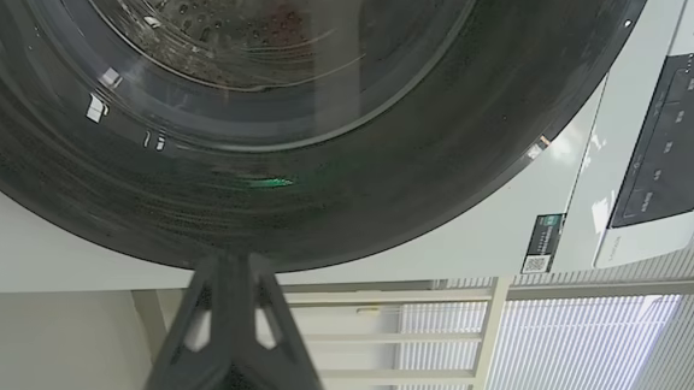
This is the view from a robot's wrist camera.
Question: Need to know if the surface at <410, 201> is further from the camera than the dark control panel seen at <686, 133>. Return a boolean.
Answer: false

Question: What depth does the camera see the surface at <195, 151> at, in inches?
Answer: About 16.9 in.

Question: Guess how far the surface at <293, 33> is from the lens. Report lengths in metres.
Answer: About 0.430 m.

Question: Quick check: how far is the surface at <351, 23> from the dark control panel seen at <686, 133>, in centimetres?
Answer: I'd say 27.3 cm.

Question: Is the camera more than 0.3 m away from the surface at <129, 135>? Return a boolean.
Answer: true

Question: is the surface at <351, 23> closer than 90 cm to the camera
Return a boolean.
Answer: true

